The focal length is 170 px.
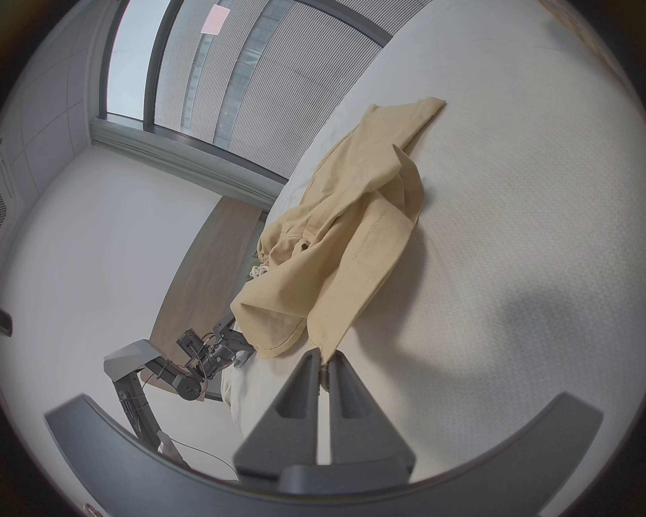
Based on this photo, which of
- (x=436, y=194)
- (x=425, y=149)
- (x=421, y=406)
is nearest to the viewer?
(x=421, y=406)

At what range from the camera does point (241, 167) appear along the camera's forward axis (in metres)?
1.295

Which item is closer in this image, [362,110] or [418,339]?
[418,339]

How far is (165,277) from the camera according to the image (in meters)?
0.908

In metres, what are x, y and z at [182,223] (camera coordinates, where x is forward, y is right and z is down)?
(1.145, -1.112, -0.286)

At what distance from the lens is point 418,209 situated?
0.355ft

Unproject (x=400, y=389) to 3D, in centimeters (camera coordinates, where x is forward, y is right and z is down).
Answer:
(8.1, 4.5, 7.5)

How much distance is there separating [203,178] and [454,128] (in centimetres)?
179.5

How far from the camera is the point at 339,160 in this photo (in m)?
0.261

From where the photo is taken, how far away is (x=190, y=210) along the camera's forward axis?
4.046 ft

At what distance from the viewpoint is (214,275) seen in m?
1.056

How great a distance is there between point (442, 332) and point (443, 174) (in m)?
0.106

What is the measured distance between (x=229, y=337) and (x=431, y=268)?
0.413m

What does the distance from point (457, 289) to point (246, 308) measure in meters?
0.213

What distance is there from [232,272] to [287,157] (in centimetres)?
108.6

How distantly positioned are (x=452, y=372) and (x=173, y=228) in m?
1.620

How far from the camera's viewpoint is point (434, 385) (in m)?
0.066

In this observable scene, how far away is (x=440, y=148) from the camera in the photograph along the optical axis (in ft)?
0.359

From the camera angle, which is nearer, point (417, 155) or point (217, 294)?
point (417, 155)

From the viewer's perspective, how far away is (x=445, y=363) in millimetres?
67

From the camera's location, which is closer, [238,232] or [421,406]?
[421,406]

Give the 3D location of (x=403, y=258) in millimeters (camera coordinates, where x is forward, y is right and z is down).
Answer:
(118, 58, -1)

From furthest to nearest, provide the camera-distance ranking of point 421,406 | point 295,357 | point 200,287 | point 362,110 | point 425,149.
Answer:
point 200,287, point 362,110, point 295,357, point 425,149, point 421,406
